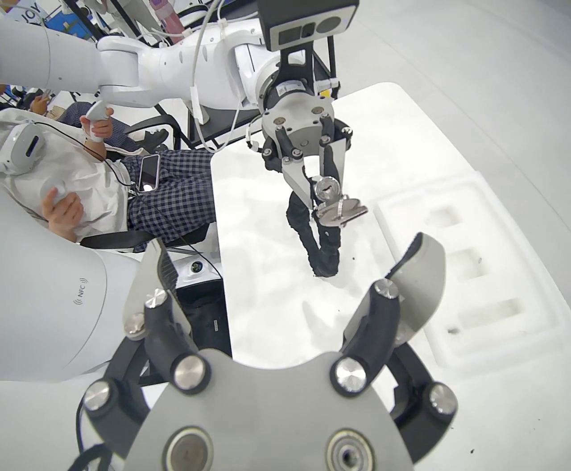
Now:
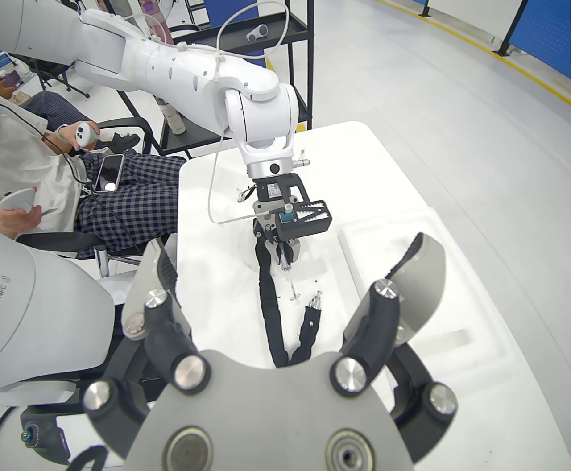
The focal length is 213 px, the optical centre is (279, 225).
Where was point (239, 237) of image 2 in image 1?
[277, 221]
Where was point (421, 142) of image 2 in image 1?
[462, 92]
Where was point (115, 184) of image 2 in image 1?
[155, 183]
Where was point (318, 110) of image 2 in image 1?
[343, 75]
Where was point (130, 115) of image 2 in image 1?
[158, 114]
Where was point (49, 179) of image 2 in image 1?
[100, 186]
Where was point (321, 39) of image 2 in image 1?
out of view
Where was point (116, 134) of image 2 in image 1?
[146, 132]
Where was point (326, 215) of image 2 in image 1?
moved
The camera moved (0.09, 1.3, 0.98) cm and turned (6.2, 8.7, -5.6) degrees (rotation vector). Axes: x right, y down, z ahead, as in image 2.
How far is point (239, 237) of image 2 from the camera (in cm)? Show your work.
Match in image 1: (277, 221)
Lens distortion: small
With the camera's turn undone = (277, 221) rotated by (-6.2, -8.7, 5.6) degrees = (244, 242)
Shift in x = 244 - 239 = 5 px, too small to triangulate
Depth by eye ≈ 50.3 cm
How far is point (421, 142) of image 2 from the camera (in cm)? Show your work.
Match in image 1: (462, 92)
Lens distortion: too large to triangulate
Depth by eye ≈ 140.2 cm
